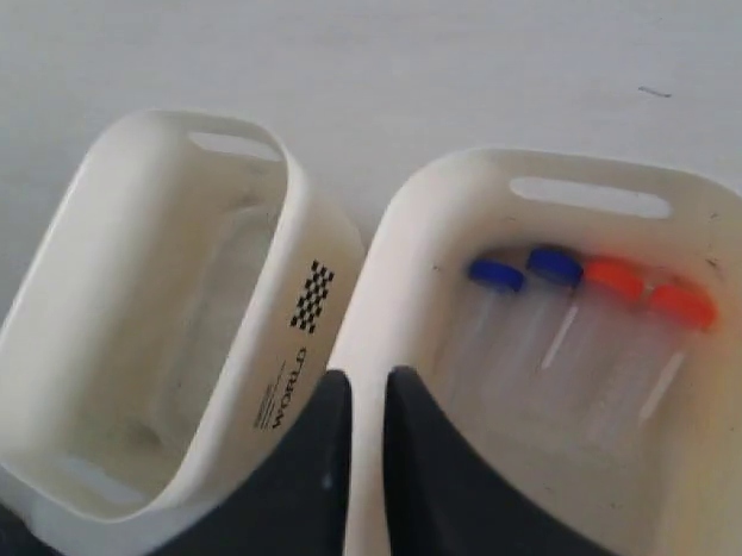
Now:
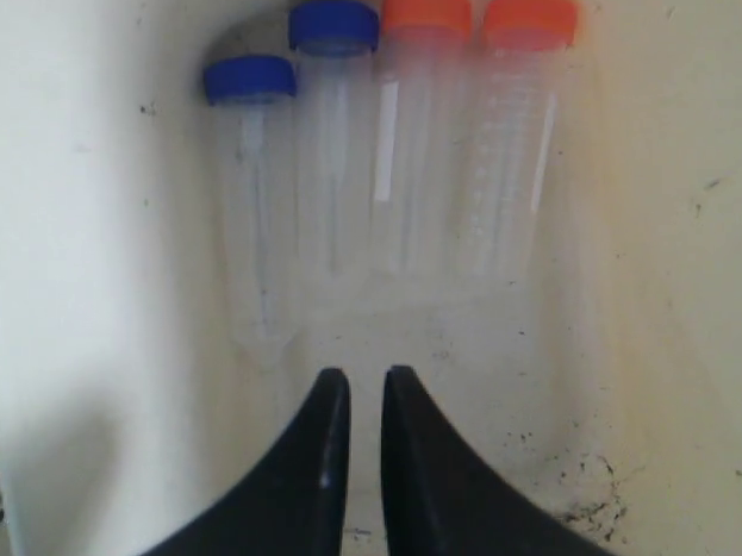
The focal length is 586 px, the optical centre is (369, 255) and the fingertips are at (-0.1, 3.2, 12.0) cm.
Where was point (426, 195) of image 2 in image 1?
[573, 377]
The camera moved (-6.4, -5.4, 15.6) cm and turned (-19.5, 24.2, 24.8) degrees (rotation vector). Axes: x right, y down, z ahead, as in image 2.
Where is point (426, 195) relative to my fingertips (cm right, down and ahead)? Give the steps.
Same point in image 1: (573, 377)
Lens distortion: small
Without the rotation = (573, 377) rotated by (19.5, -24.2, -24.8) degrees = (311, 138)
Parallax in x = 311 - 426 = -115 px
Pixels from centre = 311 - 369 = -58 px
Depth = (focal length · move right - pixels from centre · move ahead) / parallax = (586 · (-6.4) - (-58) · 15.6) / (-115) = (-3750.4 - (-904.8)) / (-115) = -2845.6 / (-115) = 24.7 cm
Right of the camera = (x - centre x) · depth / focal length = (426 - 369) · 24.7 / 586 = 2.4 cm
Down from the camera = (y - centre y) · depth / focal length = (195 - 255) · 24.7 / 586 = -2.5 cm
From the fingertips = (right, down, depth) - fingertips = (2.4, -2.5, 24.7) - (-0.1, 3.2, 12.0) = (2.5, -5.7, 12.7) cm
Is that point where the fingertips would close? no
